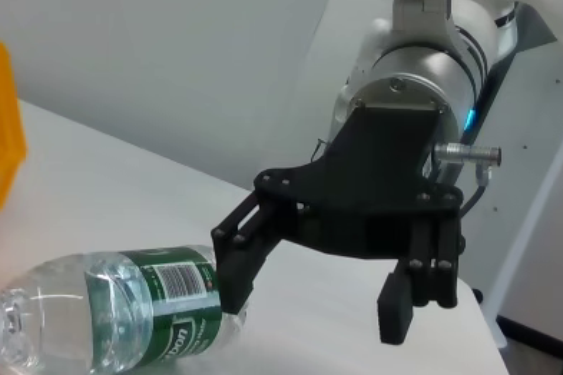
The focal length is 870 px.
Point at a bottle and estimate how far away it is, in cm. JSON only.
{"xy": [102, 312], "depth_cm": 42.0}
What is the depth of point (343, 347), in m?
0.578
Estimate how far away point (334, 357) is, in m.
0.560
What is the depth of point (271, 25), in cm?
83.8
